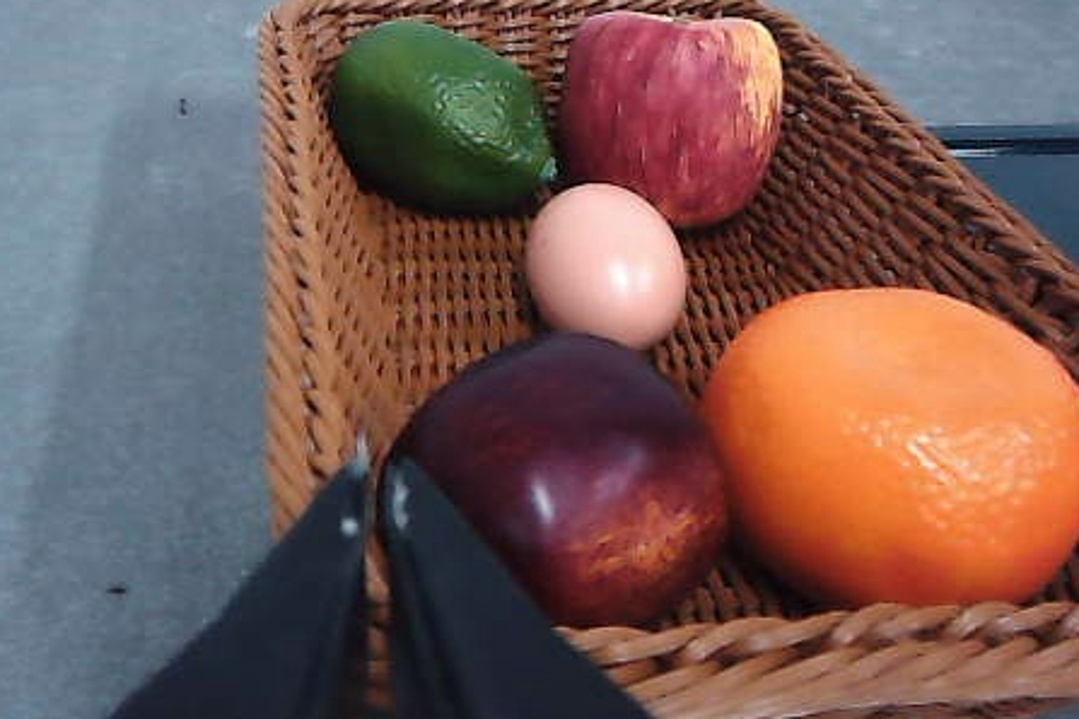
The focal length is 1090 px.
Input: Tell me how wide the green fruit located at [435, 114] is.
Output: I'd say 7.0 cm.
